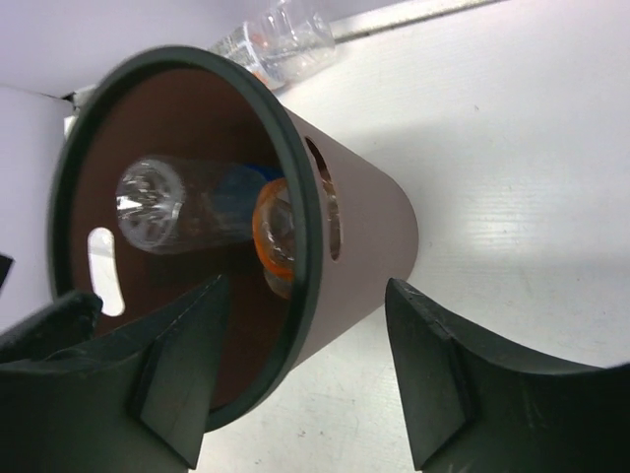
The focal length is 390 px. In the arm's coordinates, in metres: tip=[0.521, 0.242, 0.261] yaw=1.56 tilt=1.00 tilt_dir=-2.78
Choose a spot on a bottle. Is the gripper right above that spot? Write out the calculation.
Bottle: pixel (285, 44)
Going straight down, the gripper lands at: (314, 282)
Error right in the image ~ -0.135 m
Error up in the image ~ 0.217 m
Image right, in the arm's axes = (cos(yaw), sin(yaw)) = (cos(1.56), sin(1.56)) = (0.011, 1.000)
Image up, in the arm's axes = (-sin(yaw), cos(yaw)) = (-1.000, 0.011)
Move = error right * image right + error up * image up = -0.135 * (0.011, 1.000) + 0.217 * (-1.000, 0.011) = (-0.218, -0.133) m
New position = tip + move = (0.521, 0.242) + (-0.218, -0.133) = (0.303, 0.109) m
Length of the move = sqrt((-0.218)**2 + (-0.133)**2) = 0.255 m
Lined up (within 0.02 m)? 0.255 >= 0.02, so no
